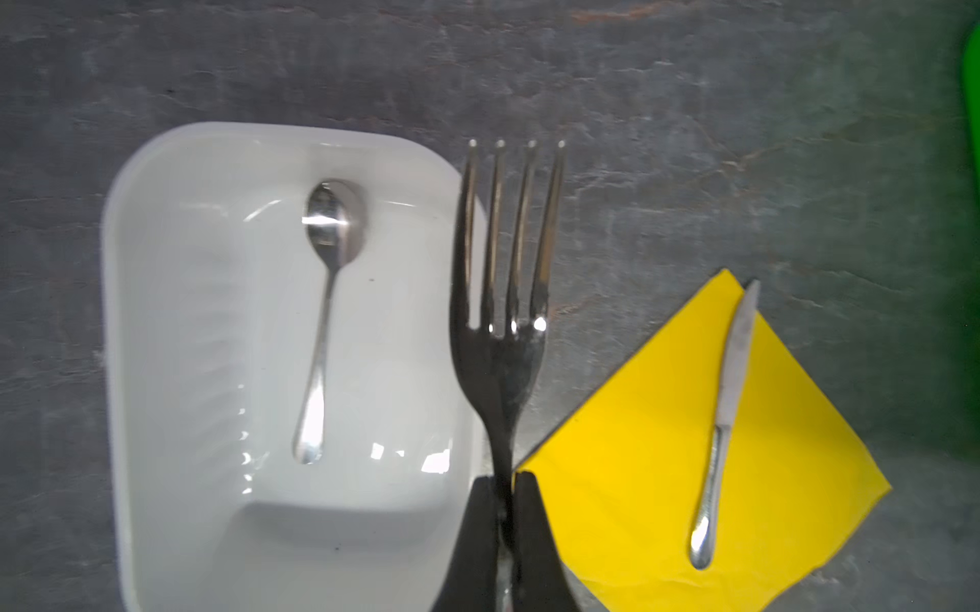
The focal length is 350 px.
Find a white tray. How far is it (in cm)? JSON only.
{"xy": [246, 530], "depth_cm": 21.7}
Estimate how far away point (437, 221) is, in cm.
21.3
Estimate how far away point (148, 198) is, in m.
0.151
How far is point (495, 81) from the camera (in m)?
0.207
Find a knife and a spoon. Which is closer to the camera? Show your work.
Knife: at (743, 322), depth ≈ 22.5 cm
Spoon: at (335, 228), depth ≈ 19.3 cm
Comparison: 19.3 < 22.5
Closer to the camera: spoon
